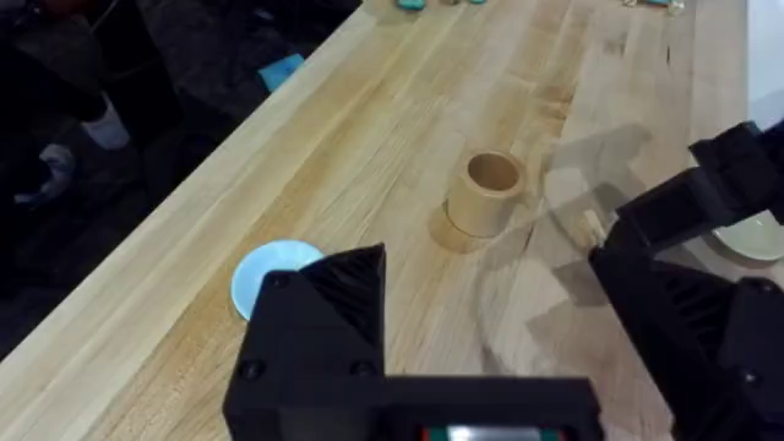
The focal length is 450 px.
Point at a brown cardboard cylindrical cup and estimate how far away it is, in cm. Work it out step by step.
Position in the image: (485, 191)
Edge pixels: (467, 233), (503, 153)
Span in pixels = √((503 - 467)² + (233 - 153)²) = 88 px
Actual span ≈ 7.8 cm
Depth = focal length · actual span / span in pixels = 450 · 7.8 / 88 = 39.9 cm
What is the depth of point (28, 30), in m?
2.120
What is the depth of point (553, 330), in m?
0.360
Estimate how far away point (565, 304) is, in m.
0.375
